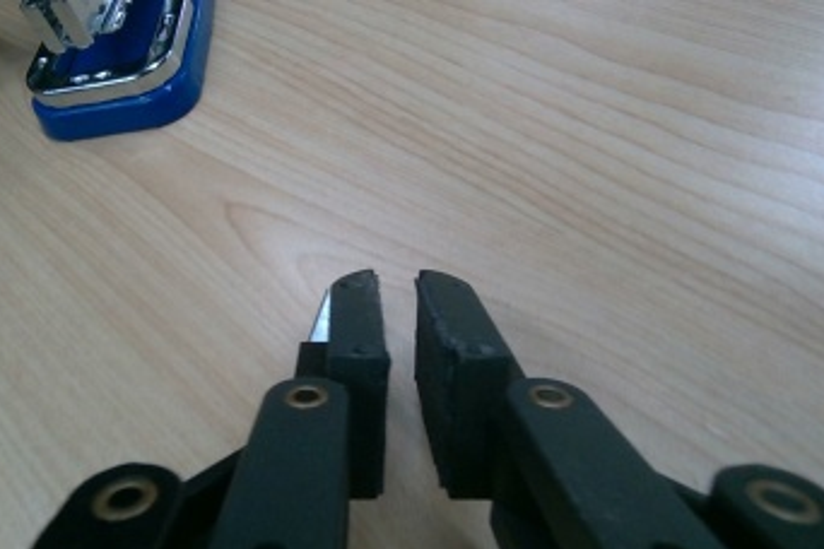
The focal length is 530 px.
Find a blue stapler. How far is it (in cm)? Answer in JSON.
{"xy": [116, 66], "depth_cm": 16.8}
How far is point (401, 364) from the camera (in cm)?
11.8
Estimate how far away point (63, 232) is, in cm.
15.5
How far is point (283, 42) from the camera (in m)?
0.190
